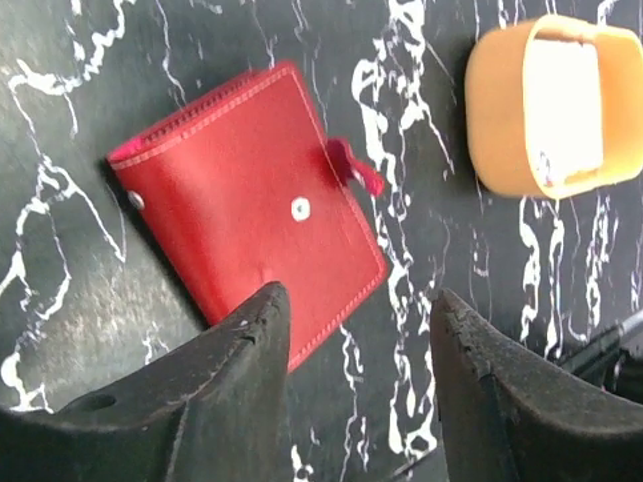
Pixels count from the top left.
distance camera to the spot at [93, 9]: 192 mm
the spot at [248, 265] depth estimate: 216 mm
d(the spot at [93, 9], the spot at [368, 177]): 112 mm
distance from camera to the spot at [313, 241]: 233 mm
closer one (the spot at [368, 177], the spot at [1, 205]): the spot at [1, 205]
